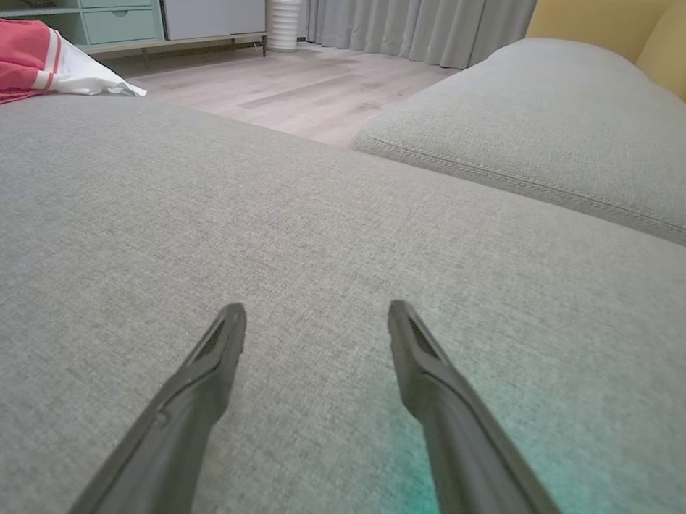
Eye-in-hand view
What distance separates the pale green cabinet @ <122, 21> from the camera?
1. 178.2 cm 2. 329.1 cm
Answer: 1.
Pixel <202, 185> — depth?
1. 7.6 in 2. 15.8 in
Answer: 1.
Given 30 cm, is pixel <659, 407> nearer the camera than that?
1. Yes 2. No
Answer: 1.
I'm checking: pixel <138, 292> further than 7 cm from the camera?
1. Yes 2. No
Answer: 1.
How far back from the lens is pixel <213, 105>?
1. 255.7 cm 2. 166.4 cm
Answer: 2.
